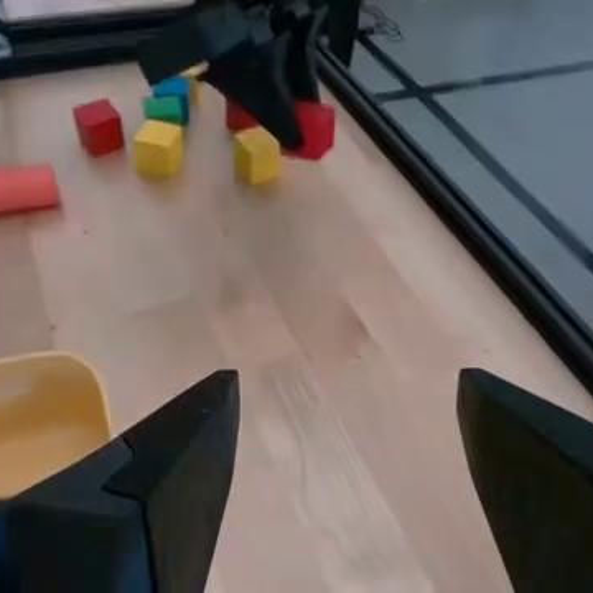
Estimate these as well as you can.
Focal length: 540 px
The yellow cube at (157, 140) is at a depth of 41.2 centimetres.
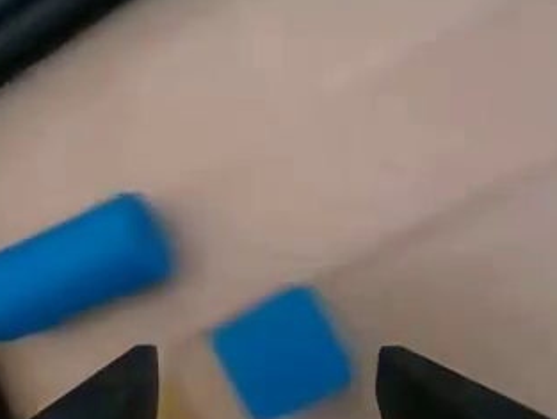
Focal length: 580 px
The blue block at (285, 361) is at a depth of 15.0 centimetres.
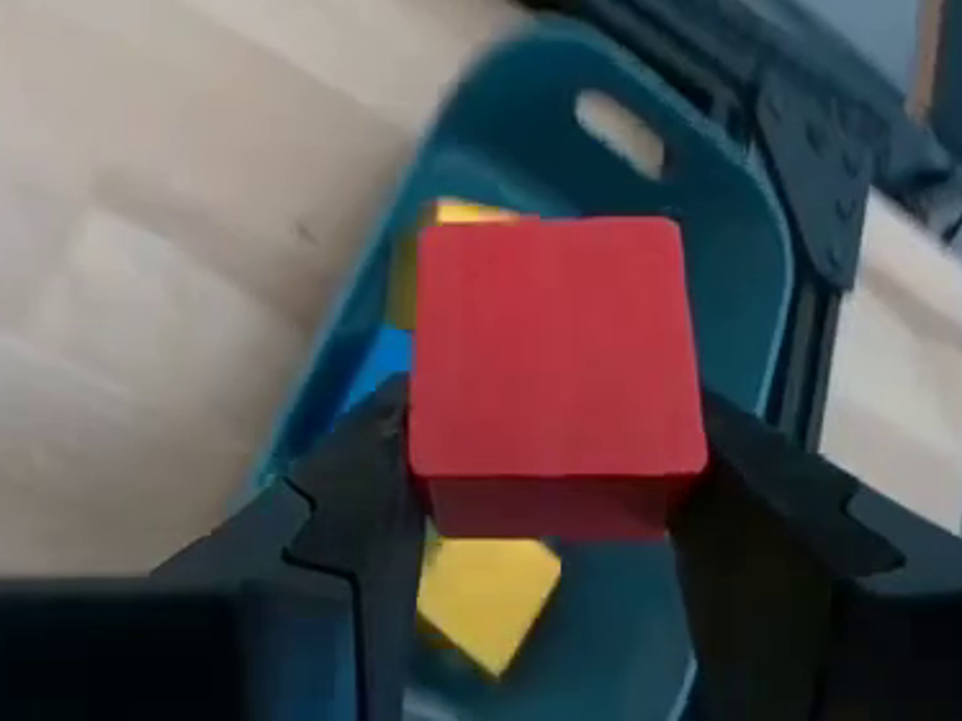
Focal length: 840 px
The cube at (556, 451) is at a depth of 8.0 centimetres.
